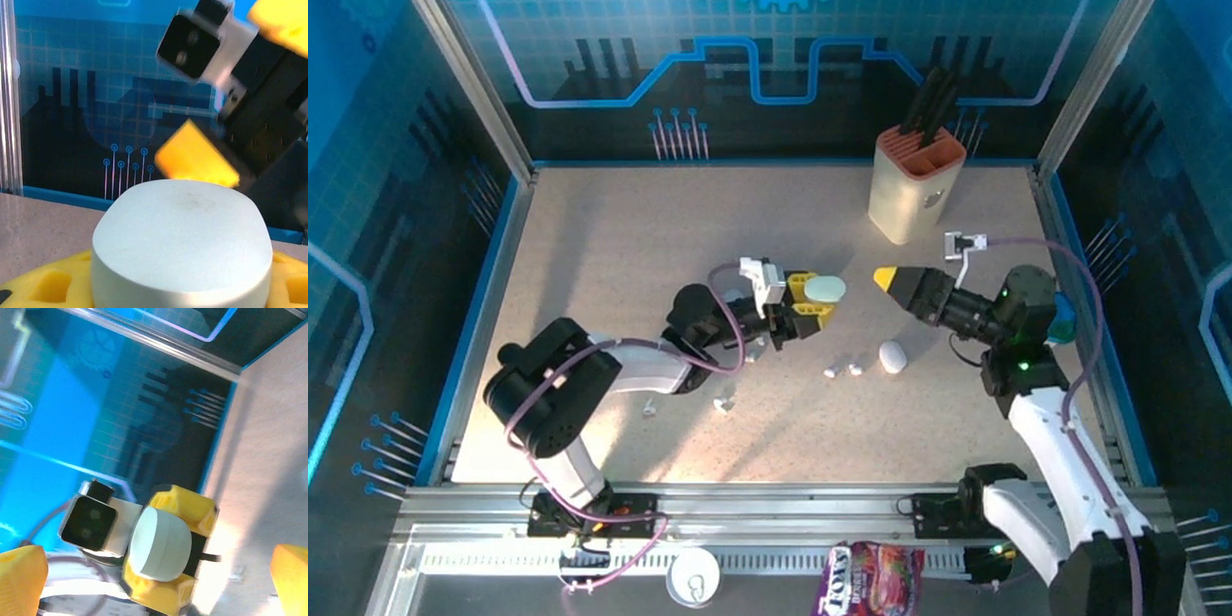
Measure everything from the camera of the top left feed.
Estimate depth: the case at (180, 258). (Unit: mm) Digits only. 53
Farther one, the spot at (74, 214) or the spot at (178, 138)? spot at (74, 214)
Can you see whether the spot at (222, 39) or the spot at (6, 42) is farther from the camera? spot at (6, 42)
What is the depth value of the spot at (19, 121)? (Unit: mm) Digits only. 739
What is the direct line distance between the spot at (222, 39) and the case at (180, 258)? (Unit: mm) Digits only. 194
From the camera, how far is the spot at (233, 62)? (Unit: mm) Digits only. 217
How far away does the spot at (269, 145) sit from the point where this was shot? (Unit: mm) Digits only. 196
